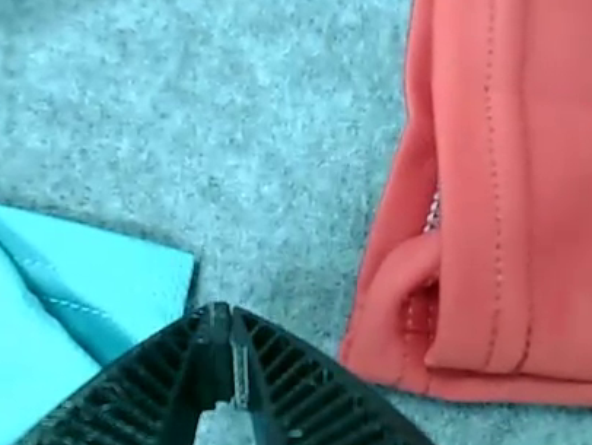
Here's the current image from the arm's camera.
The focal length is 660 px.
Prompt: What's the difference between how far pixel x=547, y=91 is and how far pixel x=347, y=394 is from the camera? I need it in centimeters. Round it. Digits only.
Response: 4

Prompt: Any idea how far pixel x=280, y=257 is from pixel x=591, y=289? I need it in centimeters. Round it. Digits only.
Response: 6

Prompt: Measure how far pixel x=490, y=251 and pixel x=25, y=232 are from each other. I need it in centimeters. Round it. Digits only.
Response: 9

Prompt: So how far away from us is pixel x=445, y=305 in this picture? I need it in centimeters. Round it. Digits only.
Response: 13

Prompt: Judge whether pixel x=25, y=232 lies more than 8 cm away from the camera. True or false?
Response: true

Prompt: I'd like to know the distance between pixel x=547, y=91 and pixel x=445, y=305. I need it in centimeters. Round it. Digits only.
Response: 5

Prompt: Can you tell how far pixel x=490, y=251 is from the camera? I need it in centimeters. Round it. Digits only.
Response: 13

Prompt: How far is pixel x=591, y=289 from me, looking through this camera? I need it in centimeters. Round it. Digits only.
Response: 14

